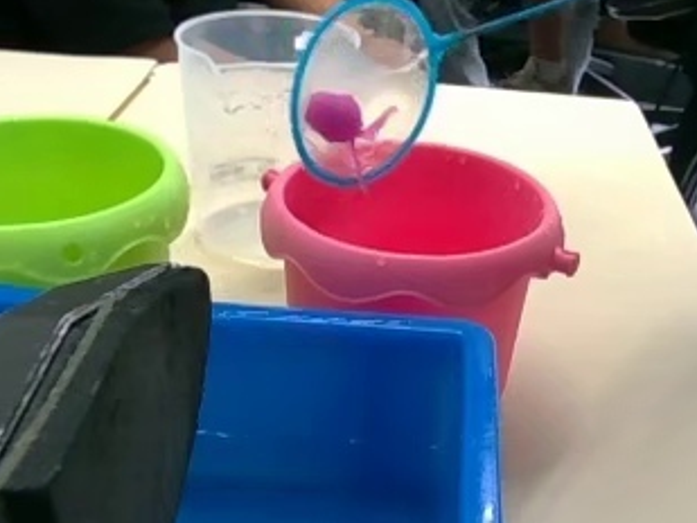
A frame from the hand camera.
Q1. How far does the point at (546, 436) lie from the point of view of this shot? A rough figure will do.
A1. roughly 35 cm

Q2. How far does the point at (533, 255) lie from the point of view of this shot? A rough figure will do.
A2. roughly 30 cm

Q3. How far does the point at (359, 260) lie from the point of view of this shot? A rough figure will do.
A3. roughly 30 cm

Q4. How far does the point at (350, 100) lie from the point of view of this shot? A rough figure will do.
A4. roughly 34 cm

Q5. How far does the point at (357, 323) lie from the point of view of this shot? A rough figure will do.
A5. roughly 28 cm

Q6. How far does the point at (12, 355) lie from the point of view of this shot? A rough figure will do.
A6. roughly 7 cm

